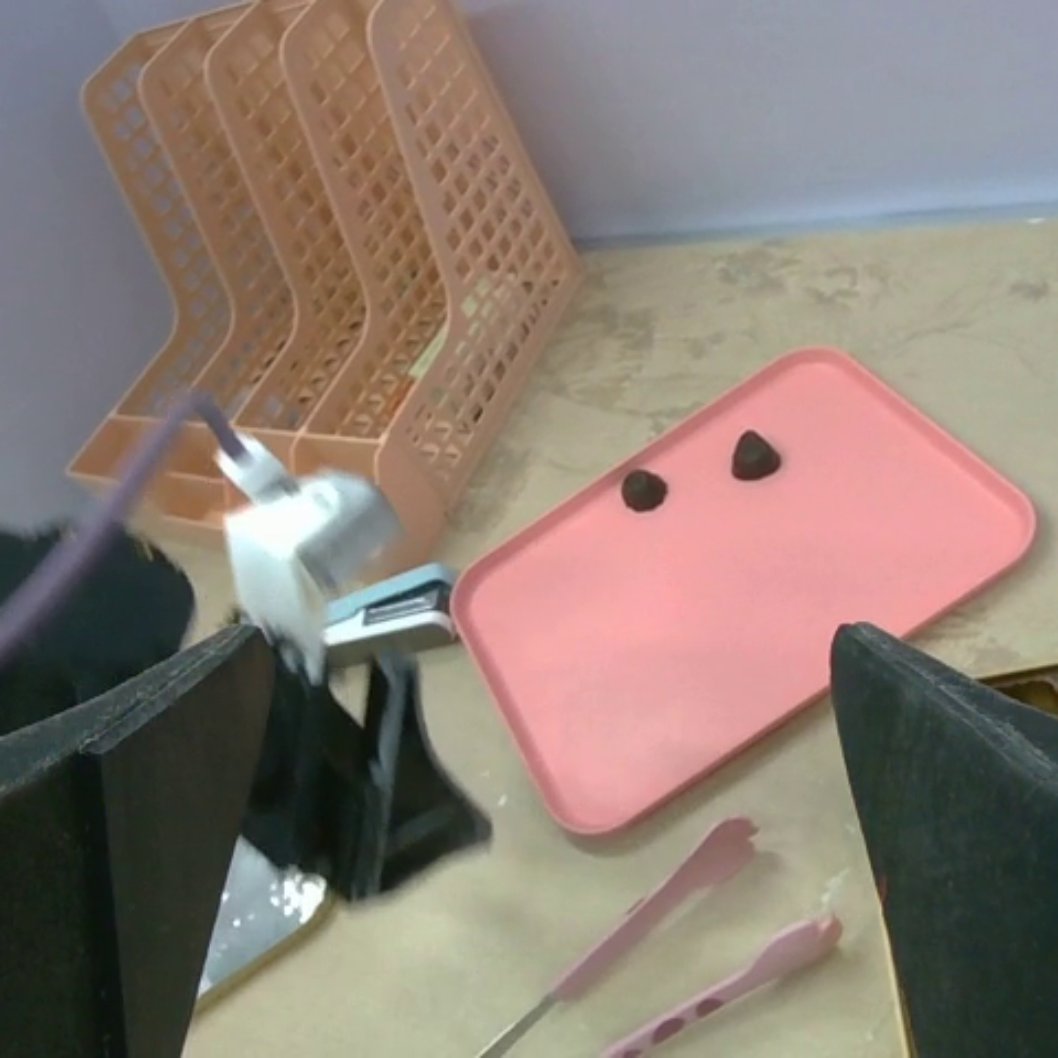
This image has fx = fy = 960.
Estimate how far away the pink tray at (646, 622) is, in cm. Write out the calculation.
Physical span ≈ 30.9 cm
Opposite edges: (507, 724), (939, 430)
Apparent span = √((939 − 507)² + (724 − 430)²) = 523 px
Depth = focal length × physical span / apparent span = 960 × 30.9 / 523 = 56.7 cm
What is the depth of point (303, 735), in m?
0.356
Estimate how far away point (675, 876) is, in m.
0.461
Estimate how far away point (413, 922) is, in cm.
52.1
